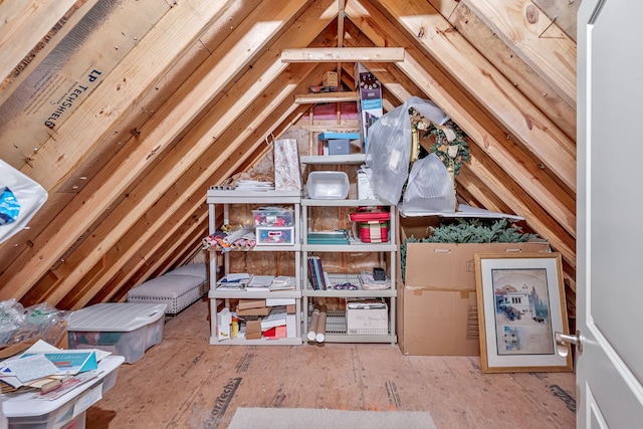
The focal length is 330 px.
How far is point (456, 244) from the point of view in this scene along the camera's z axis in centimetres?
243

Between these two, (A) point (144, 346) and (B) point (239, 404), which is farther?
(A) point (144, 346)

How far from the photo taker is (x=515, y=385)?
2.14 meters

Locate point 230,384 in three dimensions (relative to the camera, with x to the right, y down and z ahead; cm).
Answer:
(-60, 112, 215)

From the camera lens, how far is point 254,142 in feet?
9.53

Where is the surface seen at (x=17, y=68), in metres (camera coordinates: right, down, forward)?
(-0.94, -0.45, 1.01)

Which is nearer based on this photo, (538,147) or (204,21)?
(204,21)

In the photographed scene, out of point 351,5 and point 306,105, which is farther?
point 306,105

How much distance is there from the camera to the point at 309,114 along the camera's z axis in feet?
10.5

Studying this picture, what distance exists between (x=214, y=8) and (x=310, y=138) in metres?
1.96

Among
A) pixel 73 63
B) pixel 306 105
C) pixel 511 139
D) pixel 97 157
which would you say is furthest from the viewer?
pixel 306 105

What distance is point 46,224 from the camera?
1750 mm

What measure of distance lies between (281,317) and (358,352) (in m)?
0.67

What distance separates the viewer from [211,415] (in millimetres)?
1848

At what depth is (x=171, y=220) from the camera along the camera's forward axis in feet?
9.16

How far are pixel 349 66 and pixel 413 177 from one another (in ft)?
4.08

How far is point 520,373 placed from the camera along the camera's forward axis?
227 cm

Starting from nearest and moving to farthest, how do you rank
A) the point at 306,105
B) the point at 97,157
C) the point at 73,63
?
the point at 73,63 < the point at 97,157 < the point at 306,105

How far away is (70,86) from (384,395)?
2.23 metres

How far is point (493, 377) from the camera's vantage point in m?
2.23

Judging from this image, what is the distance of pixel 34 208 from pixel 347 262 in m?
2.52

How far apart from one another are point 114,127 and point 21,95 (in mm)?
282

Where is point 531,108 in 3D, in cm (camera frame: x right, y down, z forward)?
(105, -53, 163)
